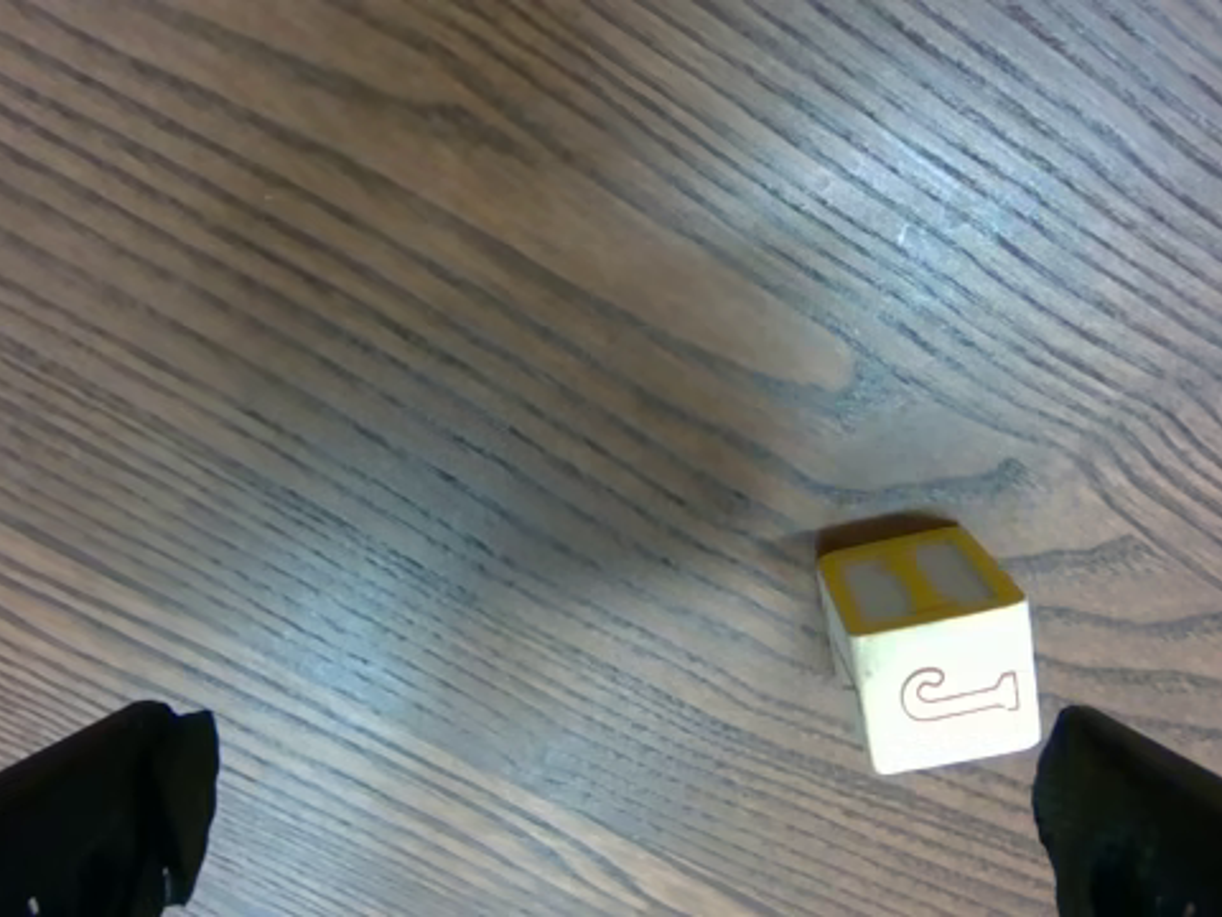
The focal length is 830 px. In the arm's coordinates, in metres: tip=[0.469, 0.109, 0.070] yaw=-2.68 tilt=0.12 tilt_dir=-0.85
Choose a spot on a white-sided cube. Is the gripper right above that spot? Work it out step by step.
White-sided cube: at (927, 612)
Where the gripper would land: (601, 505)
Error right in the picture ≈ 0.056 m
Error up in the picture ≈ -0.007 m
Picture right, in the arm's axes = (cos(yaw), sin(yaw)) = (cos(-2.68), sin(-2.68)) = (-0.895, -0.445)
Picture up, in the arm's axes = (-sin(yaw), cos(yaw)) = (0.445, -0.895)
Move = error right · picture right + error up · picture up = 0.056 · (-0.895, -0.445) + (-0.007) · (0.445, -0.895) = (-0.053, -0.019) m
New position = tip + move = (0.469, 0.109) + (-0.053, -0.019) = (0.416, 0.090) m
Length of the move = √((-0.053)² + (-0.019)²) = 0.056 m
Lined up (within 0.02 m)? 0.056 ≥ 0.02, so no
